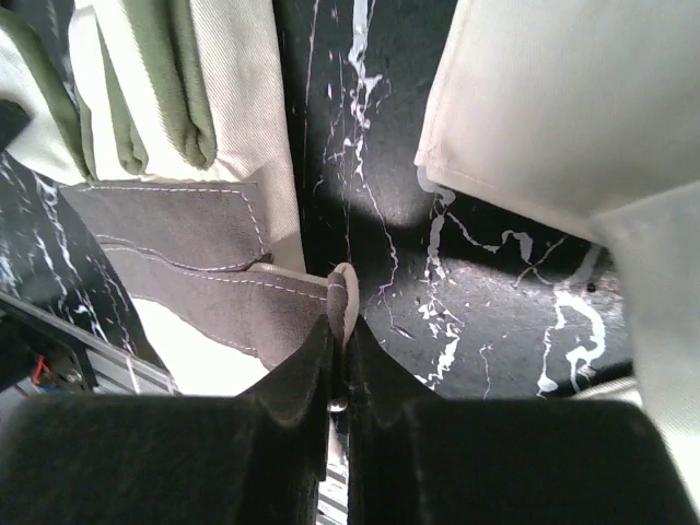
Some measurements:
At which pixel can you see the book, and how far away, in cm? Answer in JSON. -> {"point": null, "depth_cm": null}
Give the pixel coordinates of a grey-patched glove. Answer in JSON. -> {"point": [163, 220]}
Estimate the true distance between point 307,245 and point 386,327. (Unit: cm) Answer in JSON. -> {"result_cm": 5.2}
